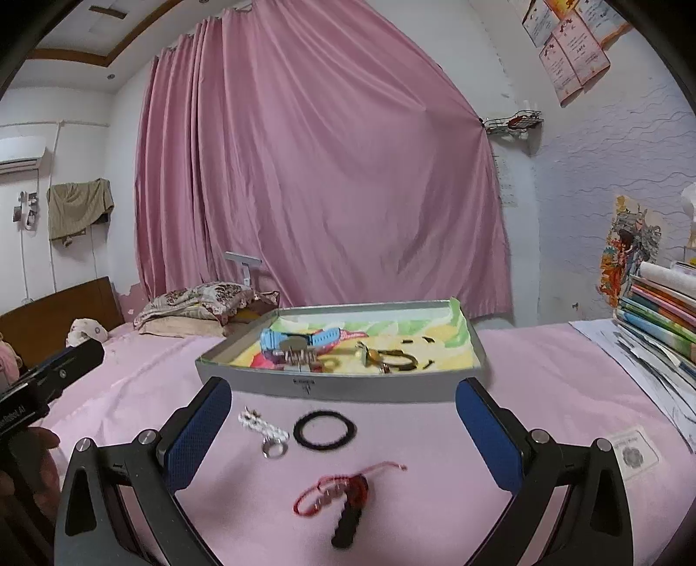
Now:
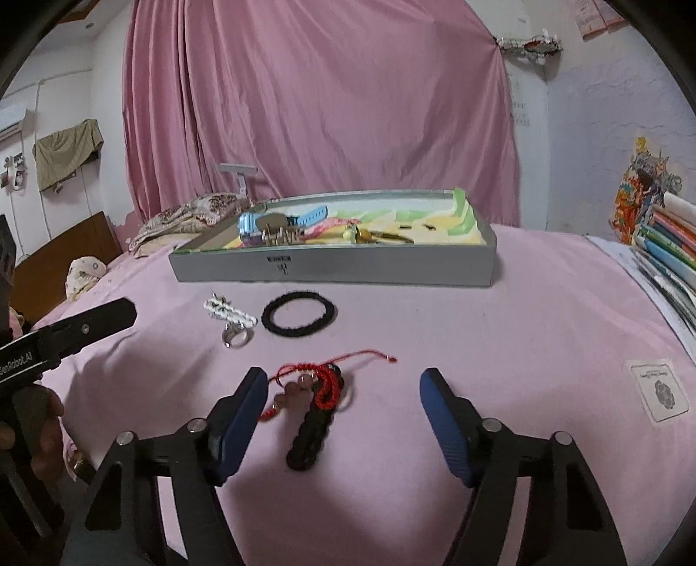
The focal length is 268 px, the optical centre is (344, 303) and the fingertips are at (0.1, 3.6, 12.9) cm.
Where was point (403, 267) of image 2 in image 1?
[409, 390]
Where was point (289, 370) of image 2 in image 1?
[327, 480]
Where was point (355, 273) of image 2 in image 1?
[369, 395]
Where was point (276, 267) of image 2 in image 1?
[301, 388]
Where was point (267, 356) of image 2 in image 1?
[304, 467]
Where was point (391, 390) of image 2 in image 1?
[404, 491]
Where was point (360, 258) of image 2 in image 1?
[373, 384]
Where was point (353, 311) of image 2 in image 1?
[369, 429]
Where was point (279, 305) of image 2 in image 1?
[306, 422]
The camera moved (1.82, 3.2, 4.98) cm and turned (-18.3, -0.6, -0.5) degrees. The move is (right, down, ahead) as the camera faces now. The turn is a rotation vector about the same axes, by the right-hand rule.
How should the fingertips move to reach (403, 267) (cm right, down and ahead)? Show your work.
Same point in image 1: (409, 390)
Lens distortion: too large to triangulate
Estimated depth ≈ 20.5 cm
Right of the camera ≈ 4.7 cm
Down from the camera ≈ -2.8 cm
Offset = (right, down, depth) − fingertips = (4.7, -2.8, 20.5) − (0.1, 3.6, 12.9) = (4.6, -6.4, 7.6) cm
Between the fingers? no
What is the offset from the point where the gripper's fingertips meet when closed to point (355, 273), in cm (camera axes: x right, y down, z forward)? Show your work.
Same point in image 1: (369, 395)
Lens distortion: too large to triangulate
Estimated depth ≈ 21.9 cm
Right of the camera = (x − centre x) × depth / focal length = (355 − 344) × 21.9 / 268 = 0.9 cm
Down from the camera = (y − centre y) × depth / focal length = (273 − 303) × 21.9 / 268 = -2.5 cm
Offset = (right, down, depth) − fingertips = (0.9, -2.5, 21.9) − (0.1, 3.6, 12.9) = (0.8, -6.1, 9.0) cm
Between the fingers? no
